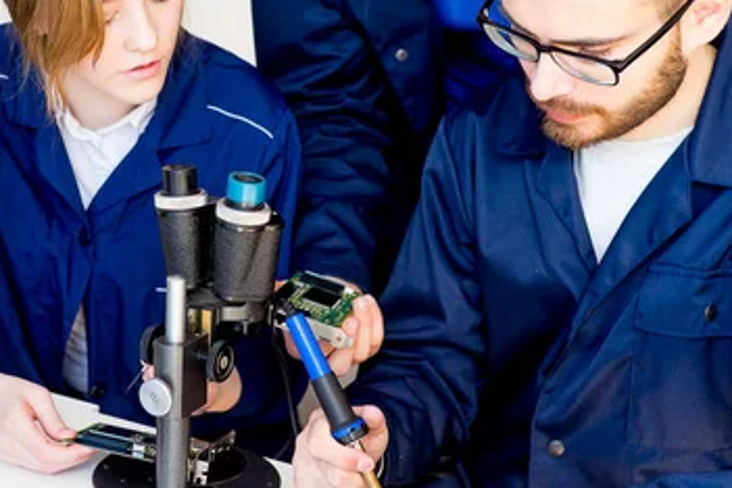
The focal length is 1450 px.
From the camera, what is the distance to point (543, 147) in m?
1.74

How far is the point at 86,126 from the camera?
201cm

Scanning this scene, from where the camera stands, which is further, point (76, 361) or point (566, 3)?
point (76, 361)

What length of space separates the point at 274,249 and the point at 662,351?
485mm

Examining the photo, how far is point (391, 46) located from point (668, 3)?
0.64m

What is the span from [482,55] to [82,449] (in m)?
0.93

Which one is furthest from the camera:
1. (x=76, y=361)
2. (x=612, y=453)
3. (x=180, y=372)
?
(x=76, y=361)

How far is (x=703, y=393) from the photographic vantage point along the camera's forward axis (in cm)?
163

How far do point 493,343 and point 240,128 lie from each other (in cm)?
46

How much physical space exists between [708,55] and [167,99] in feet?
2.36

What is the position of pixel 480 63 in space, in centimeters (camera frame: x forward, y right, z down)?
(215, 17, -27)

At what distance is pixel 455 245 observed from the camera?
1.79 metres

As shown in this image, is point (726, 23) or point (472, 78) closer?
point (726, 23)

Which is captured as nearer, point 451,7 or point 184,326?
point 184,326

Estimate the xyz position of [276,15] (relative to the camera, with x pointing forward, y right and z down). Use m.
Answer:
(2.17, -0.13, -0.34)

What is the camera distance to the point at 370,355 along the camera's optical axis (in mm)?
1741

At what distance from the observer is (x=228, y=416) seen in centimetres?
199

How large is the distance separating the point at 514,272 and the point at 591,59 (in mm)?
302

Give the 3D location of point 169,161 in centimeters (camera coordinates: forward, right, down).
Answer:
(194, -26, -11)

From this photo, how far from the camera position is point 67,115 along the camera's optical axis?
1979 millimetres

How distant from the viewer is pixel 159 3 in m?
1.85

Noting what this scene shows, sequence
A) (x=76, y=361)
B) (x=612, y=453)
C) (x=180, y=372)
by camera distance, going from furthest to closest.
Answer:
(x=76, y=361), (x=612, y=453), (x=180, y=372)

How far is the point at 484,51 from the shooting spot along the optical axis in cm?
212
